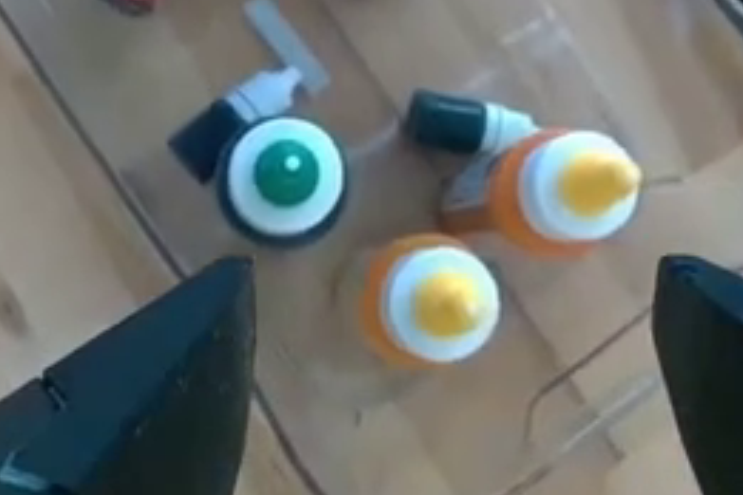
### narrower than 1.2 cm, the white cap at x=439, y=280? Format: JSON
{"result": false}

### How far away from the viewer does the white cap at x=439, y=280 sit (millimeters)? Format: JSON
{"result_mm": 215}

